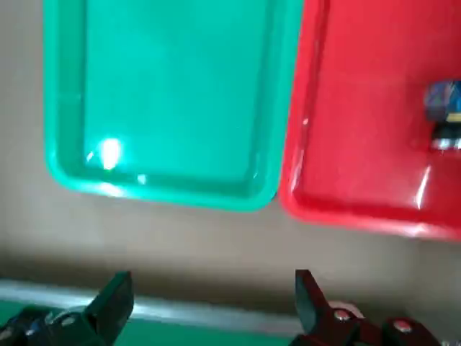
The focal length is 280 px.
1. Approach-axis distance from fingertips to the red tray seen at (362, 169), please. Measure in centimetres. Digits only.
17.2
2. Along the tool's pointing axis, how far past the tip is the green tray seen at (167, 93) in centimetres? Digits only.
18.0
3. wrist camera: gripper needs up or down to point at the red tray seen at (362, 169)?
up
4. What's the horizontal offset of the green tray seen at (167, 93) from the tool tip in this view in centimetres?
6.6 left
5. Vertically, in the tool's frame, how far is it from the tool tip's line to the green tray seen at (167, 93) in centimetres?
12.8 up
